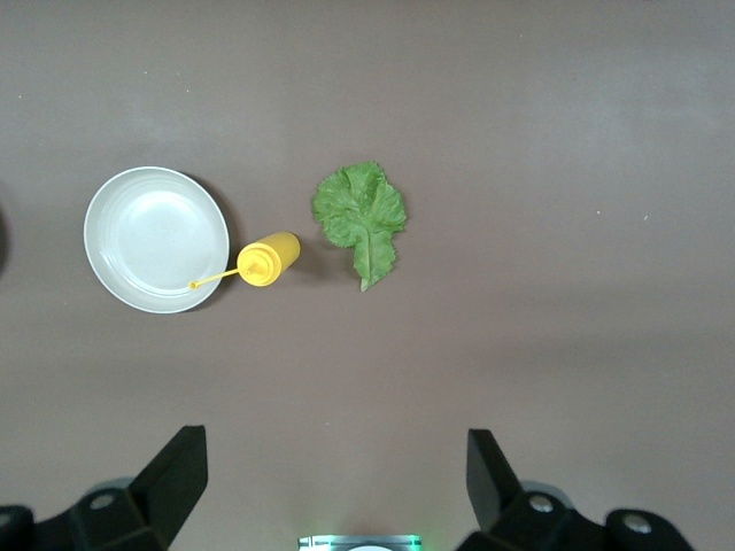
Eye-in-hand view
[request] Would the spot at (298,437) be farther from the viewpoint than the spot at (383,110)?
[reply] yes
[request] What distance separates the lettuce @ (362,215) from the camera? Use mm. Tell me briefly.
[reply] Roughly 589 millimetres.
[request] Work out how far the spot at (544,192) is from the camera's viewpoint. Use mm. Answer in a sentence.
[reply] It's roughly 595 millimetres from the lens.
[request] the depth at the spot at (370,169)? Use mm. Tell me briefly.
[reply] Looks like 585 millimetres.
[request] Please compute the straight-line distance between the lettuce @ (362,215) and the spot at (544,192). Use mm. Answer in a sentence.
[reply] That's roughly 247 millimetres.
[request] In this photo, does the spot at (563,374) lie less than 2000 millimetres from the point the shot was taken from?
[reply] yes
